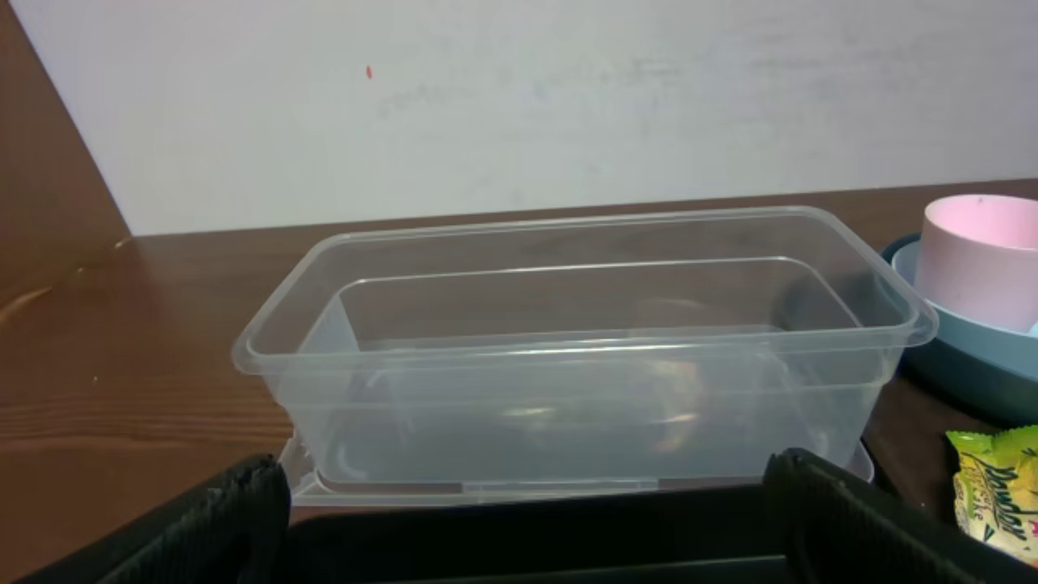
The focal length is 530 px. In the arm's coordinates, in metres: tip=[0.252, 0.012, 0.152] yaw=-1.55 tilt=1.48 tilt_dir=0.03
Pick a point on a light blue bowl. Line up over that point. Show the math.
Light blue bowl: pixel (1003, 347)
Going straight down, the gripper lands: below the picture
Error right in the picture ≈ 0.255 m
Error up in the picture ≈ 0.165 m
Picture right, in the arm's axes = (cos(yaw), sin(yaw)) = (cos(-1.55), sin(-1.55)) = (0.021, -1.000)
Picture up, in the arm's axes = (-sin(yaw), cos(yaw)) = (1.000, 0.021)
Move = error right × picture right + error up × picture up = 0.255 × (0.021, -1.000) + 0.165 × (1.000, 0.021) = (0.170, -0.252) m
New position = tip + move = (0.252, 0.012) + (0.170, -0.252) = (0.422, -0.240) m
Distance to move = √(0.170² + (-0.252)²) = 0.304 m
Lined up to begin with (within 0.02 m)? 0.304 ≥ 0.02, so no
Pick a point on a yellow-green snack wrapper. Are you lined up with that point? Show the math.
Yellow-green snack wrapper: pixel (996, 477)
Going straight down, the gripper lands: below the picture
Error right in the picture ≈ 0.223 m
Error up in the picture ≈ 0.109 m
Picture right, in the arm's axes = (cos(yaw), sin(yaw)) = (cos(-1.55), sin(-1.55)) = (0.021, -1.000)
Picture up, in the arm's axes = (-sin(yaw), cos(yaw)) = (1.000, 0.021)
Move = error right × picture right + error up × picture up = 0.223 × (0.021, -1.000) + 0.109 × (1.000, 0.021) = (0.114, -0.221) m
New position = tip + move = (0.252, 0.012) + (0.114, -0.221) = (0.366, -0.209) m
Distance to move = √(0.114² + (-0.221)²) = 0.249 m
Lined up (within 0.02 m)? 0.249 ≥ 0.02, so no
